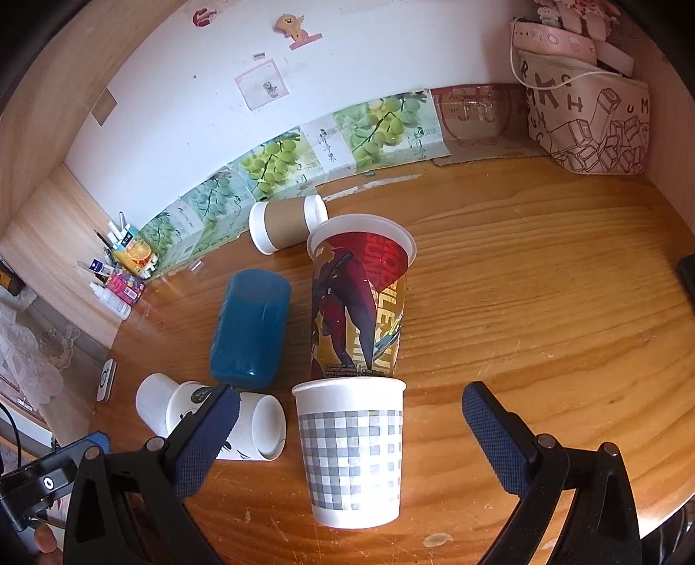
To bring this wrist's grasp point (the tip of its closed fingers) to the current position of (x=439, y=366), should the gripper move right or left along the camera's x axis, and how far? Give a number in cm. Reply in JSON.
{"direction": "right", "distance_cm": 6.4}

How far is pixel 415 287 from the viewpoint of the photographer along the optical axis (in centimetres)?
23.6

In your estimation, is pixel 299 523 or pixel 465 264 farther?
pixel 465 264

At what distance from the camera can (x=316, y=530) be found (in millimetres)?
147

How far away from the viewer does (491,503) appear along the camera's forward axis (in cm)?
12.1

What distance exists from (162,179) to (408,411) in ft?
1.996

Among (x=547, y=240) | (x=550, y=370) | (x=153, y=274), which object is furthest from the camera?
(x=153, y=274)

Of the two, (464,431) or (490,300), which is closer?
(464,431)

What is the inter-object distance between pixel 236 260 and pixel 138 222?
16.13 inches

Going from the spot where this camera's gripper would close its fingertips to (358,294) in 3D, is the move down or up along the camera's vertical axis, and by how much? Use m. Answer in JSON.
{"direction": "up", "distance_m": 0.044}

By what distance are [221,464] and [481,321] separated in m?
0.268

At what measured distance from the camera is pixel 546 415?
5.39 inches

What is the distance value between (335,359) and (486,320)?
4.88 inches

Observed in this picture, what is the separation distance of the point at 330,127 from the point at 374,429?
423 mm

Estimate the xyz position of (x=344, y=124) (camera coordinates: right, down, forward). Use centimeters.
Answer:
(-1.1, -28.9, 35.6)

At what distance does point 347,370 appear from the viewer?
154 millimetres

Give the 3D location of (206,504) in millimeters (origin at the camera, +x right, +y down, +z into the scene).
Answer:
(-144, 195, 182)

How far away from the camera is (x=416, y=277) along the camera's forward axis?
24.2cm

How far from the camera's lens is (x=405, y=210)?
30.2 centimetres

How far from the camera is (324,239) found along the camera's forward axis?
0.633 feet

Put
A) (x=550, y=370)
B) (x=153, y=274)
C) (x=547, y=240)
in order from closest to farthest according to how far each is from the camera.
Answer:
(x=550, y=370), (x=547, y=240), (x=153, y=274)

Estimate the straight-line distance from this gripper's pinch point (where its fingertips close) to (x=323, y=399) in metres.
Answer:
0.020

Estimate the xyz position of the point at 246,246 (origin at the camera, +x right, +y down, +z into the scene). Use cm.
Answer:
(-16.6, -9.5, 39.5)

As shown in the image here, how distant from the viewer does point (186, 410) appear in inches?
6.67

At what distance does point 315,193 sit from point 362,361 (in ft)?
1.097

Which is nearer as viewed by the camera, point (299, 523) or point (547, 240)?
point (299, 523)

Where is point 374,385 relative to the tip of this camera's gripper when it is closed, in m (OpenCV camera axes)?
(0.011, 0.004, 0.005)
